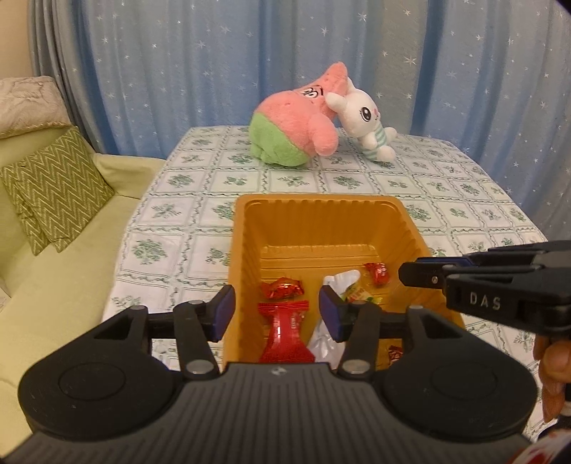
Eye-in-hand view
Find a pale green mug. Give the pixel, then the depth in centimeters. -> This image doesn't seem to have a pale green mug in it.
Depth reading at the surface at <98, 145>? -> 101.4 centimetres.
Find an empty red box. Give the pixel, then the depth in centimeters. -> I can't tell, because I don't see any empty red box.
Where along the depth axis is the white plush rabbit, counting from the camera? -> 46.6 centimetres.
